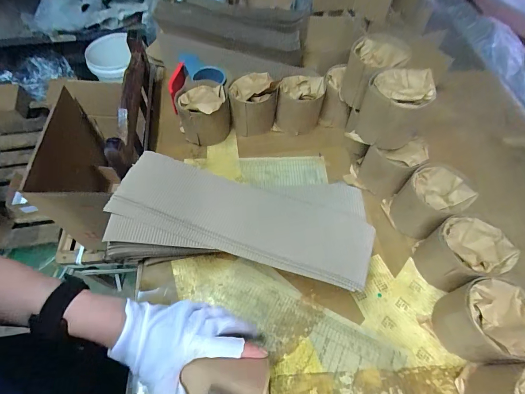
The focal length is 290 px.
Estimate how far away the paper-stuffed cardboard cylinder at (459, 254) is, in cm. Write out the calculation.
Endpoints: (432, 286), (497, 228)
Physical size ≈ 13.5 cm
Size in pixels = √((497 − 432)² + (286 − 228)²) = 87 px
Depth = focal length × physical size / size in pixels = 290 × 13.5 / 87 = 45.0 cm
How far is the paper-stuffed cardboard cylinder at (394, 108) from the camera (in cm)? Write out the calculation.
Endpoints: (363, 99), (435, 99)
Physical size ≈ 12.4 cm
Size in pixels = 435 − 363 = 72 px
Depth = focal length × physical size / size in pixels = 290 × 12.4 / 72 = 49.9 cm
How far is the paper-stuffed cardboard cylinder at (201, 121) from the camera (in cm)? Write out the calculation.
Endpoints: (205, 79), (205, 146)
Physical size ≈ 14.5 cm
Size in pixels = 146 − 79 = 67 px
Depth = focal length × physical size / size in pixels = 290 × 14.5 / 67 = 62.8 cm
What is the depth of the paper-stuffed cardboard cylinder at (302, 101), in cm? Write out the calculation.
Endpoints: (298, 75), (298, 135)
Physical size ≈ 13.0 cm
Size in pixels = 135 − 75 = 60 px
Depth = focal length × physical size / size in pixels = 290 × 13.0 / 60 = 62.8 cm
